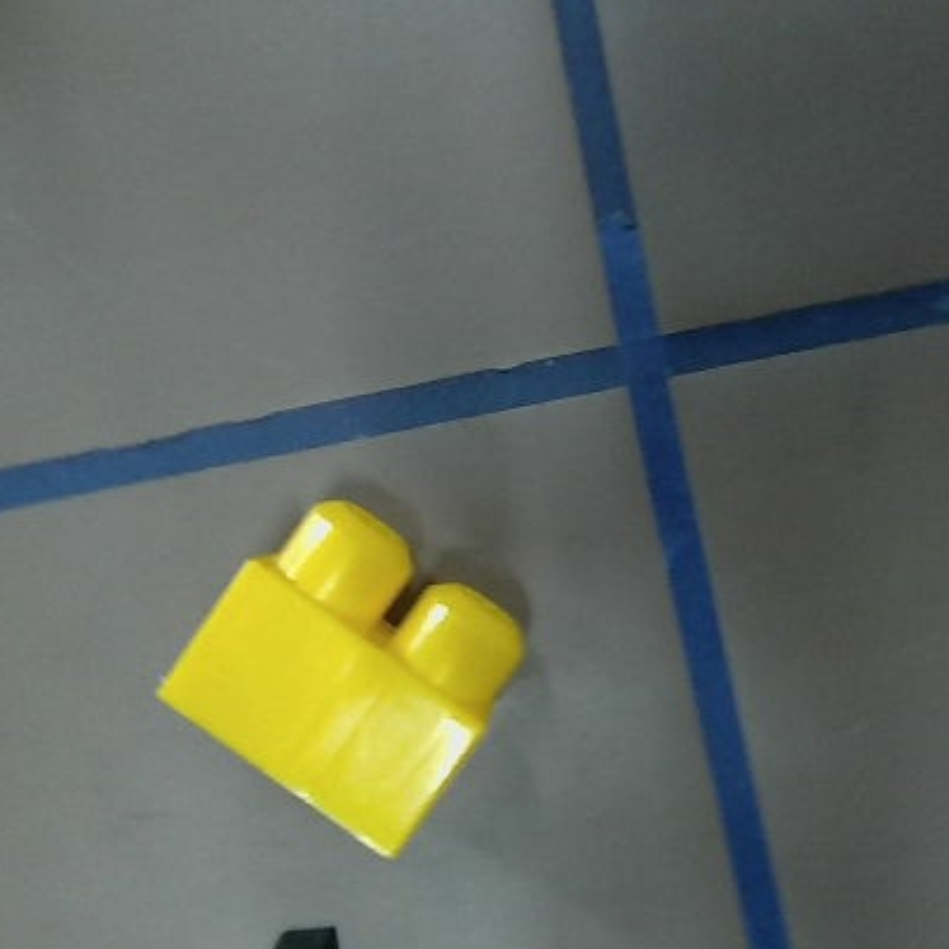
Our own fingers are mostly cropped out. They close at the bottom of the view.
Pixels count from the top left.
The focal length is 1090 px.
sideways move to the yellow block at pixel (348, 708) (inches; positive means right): -2.6
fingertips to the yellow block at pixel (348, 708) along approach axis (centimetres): 7.5
